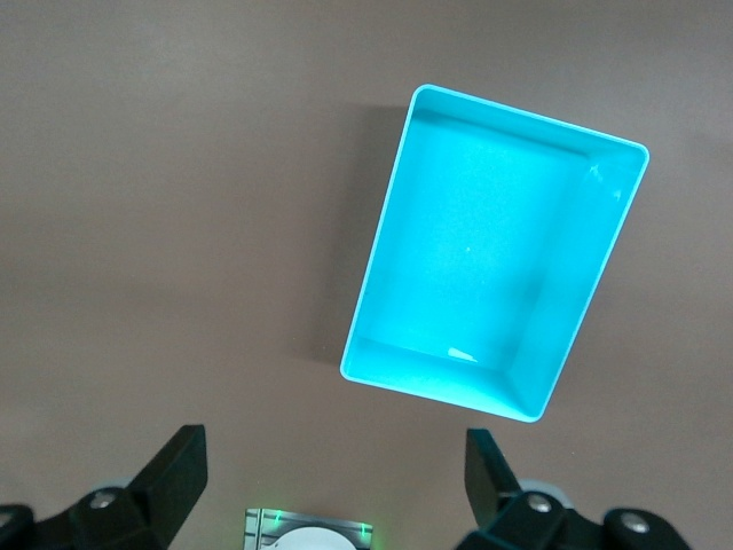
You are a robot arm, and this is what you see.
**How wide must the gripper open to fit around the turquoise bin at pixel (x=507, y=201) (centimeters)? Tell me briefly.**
The estimated width of the turquoise bin at pixel (x=507, y=201) is 25 centimeters.

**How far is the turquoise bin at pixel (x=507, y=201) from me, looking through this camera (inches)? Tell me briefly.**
The camera sees the turquoise bin at pixel (x=507, y=201) at a depth of 21 inches.

